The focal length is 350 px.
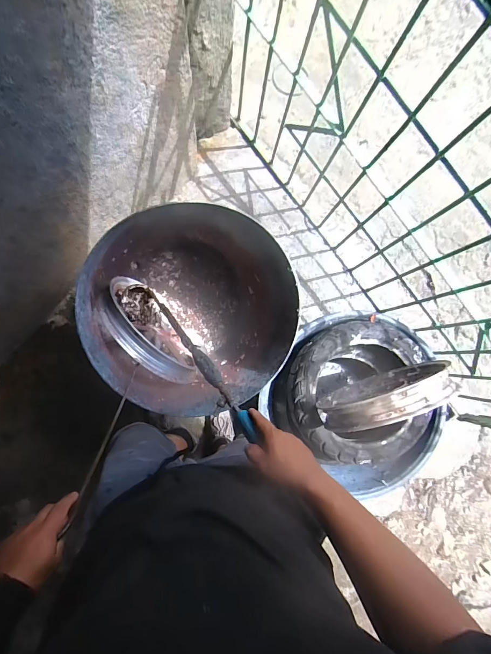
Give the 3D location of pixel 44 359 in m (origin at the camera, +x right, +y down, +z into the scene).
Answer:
(-0.787, 0.131, 1.295)

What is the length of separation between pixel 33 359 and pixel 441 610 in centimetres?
139.9

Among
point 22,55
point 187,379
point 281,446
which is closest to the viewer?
point 281,446

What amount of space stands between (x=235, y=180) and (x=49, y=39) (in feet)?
3.122

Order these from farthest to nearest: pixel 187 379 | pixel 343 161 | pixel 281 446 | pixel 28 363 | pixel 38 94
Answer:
pixel 343 161 > pixel 28 363 > pixel 187 379 > pixel 38 94 > pixel 281 446

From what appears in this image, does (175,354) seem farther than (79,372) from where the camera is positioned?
No

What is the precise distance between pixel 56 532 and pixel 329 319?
102.5 cm

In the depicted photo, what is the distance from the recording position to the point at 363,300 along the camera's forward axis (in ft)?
5.038

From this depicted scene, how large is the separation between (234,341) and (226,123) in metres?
0.902

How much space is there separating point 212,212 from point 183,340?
0.552 meters

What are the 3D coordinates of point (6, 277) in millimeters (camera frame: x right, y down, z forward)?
(-676, -136, 955)

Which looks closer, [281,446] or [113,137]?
[281,446]

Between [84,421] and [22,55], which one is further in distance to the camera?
[84,421]

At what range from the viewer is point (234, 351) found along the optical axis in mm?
1182

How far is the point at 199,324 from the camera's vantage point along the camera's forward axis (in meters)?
1.251

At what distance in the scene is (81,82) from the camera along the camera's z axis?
71.5 cm

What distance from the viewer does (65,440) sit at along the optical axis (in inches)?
50.66

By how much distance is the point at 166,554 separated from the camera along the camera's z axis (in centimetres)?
28.7

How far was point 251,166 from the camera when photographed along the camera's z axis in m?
1.548

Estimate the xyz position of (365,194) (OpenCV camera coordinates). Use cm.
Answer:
(47.7, -52.5, 159.5)

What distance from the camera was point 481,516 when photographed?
1.683m

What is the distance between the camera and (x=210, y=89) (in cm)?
126.6

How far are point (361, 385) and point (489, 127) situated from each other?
123.8 cm
